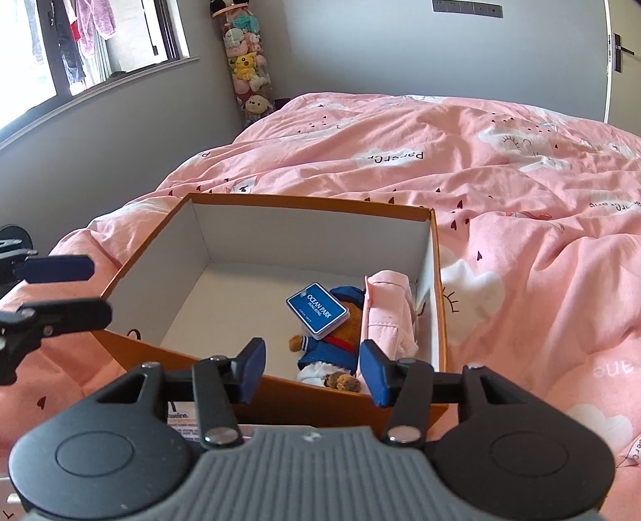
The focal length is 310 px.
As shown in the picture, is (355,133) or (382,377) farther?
(355,133)

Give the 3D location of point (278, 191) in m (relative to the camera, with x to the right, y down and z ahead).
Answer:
(-0.074, -0.121, 0.533)

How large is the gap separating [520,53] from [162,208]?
2064 mm

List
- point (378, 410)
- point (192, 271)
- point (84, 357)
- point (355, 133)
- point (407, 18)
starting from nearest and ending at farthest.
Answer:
1. point (378, 410)
2. point (84, 357)
3. point (192, 271)
4. point (355, 133)
5. point (407, 18)

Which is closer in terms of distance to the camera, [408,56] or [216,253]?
[216,253]

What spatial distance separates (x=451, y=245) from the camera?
40.6 centimetres

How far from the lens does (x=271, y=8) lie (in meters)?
1.642

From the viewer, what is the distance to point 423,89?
5.665ft

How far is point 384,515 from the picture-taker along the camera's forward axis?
33 mm

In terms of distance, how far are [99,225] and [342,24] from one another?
1964 mm

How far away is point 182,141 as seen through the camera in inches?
66.26

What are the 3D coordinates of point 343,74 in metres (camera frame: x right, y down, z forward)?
(0.164, -1.272, 1.857)

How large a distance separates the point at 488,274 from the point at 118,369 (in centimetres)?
47.4

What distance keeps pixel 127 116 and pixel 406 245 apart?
1.629 meters

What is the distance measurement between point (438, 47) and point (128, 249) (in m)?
1.996

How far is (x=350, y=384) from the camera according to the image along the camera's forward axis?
0.711 feet

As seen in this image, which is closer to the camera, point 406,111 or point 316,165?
point 316,165

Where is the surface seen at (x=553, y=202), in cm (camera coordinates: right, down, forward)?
(42.7, -11.1, 44.7)

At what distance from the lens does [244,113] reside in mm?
2133

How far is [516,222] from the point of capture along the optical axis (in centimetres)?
36.6

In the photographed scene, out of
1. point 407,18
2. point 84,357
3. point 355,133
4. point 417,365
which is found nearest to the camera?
point 417,365

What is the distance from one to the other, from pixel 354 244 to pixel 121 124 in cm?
155.8

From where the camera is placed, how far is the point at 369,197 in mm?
501
